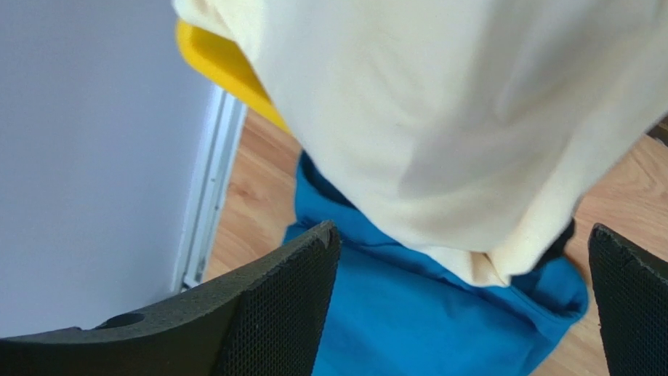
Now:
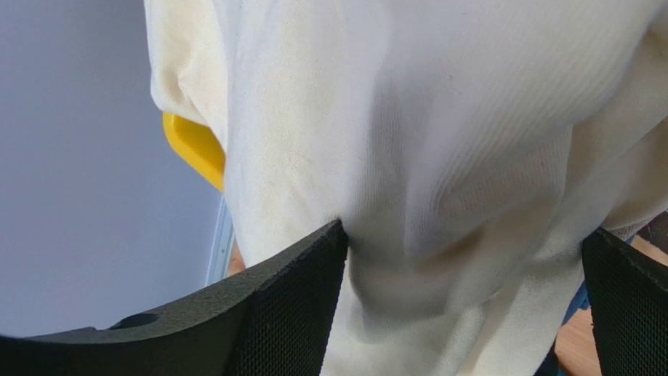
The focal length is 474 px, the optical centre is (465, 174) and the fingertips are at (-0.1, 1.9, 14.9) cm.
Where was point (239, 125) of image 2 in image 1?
[322, 10]
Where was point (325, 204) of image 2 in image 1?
[408, 82]
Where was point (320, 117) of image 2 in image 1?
out of view
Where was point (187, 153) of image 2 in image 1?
[201, 64]
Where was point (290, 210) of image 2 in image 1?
[370, 89]
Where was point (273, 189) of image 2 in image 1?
[355, 69]
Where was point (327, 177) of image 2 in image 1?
[413, 57]
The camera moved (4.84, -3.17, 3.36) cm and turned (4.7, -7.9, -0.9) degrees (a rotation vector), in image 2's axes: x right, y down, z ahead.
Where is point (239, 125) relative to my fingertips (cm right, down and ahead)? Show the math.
Same point in image 1: (322, 10)
Lens distortion: small
Without the rotation = (322, 10) rotated by (-4.7, 7.9, 0.9) degrees = (396, 55)
Parallax in x = 396 - 239 = 157 px
Pixels from centre = 396 - 465 = -69 px
Depth = (focal length * move right - pixels from centre * move ahead) / parallax = (474 * 4.84 - (-69) * 3.36) / 157 = (2294.16 - (-231.84)) / 157 = 2526 / 157 = 16.1 cm
Right of the camera = (x - centre x) * depth / focal length = (239 - 465) * 16.1 / 474 = -7.7 cm
Down from the camera = (y - centre y) * depth / focal length = (125 - 174) * 16.1 / 474 = -1.7 cm
Offset = (right, down, depth) - fingertips = (-7.7, -1.7, 16.1) - (-0.1, 1.9, 14.9) = (-7.6, -3.6, 1.2) cm
Between the fingers? no
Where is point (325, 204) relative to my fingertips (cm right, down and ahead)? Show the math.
Same point in image 1: (408, 82)
Lens distortion: small
Without the rotation = (408, 82) rotated by (-4.7, 7.9, 0.9) degrees = (475, 122)
Parallax in x = 475 - 325 = 150 px
Pixels from centre = 475 - 465 = 10 px
Depth = (focal length * move right - pixels from centre * move ahead) / parallax = (474 * 4.84 - 10 * 3.36) / 150 = (2294.16 - 33.6) / 150 = 2260.56 / 150 = 15.1 cm
Right of the camera = (x - centre x) * depth / focal length = (325 - 465) * 15.1 / 474 = -4.5 cm
Down from the camera = (y - centre y) * depth / focal length = (204 - 174) * 15.1 / 474 = 1.0 cm
Offset = (right, down, depth) - fingertips = (-4.5, 1.0, 15.1) - (-0.1, 1.9, 14.9) = (-4.4, -0.9, 0.2) cm
Between the fingers? maybe
